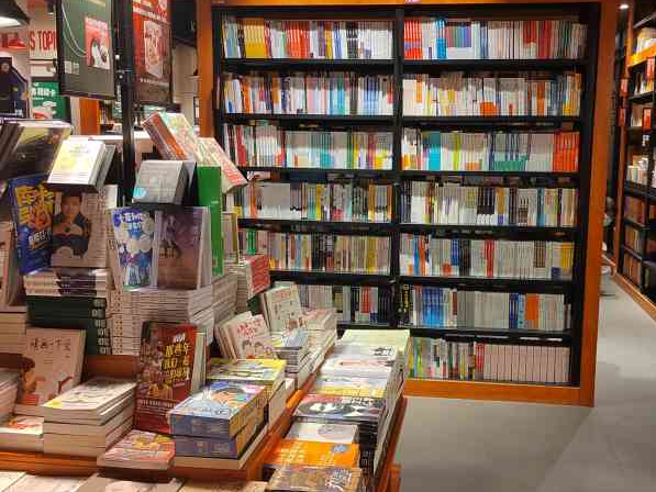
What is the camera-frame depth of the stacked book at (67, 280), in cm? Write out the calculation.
Edges: (22, 281), (110, 283)
True size across the view ≈ 25.3 cm
Apparent size = √((110 − 22)² + (283 − 281)²) = 88 px
Focal length ≈ 680 px
Distance from the camera = focal length × true size / apparent size = 680 × 25.3 / 88 = 195.5 cm
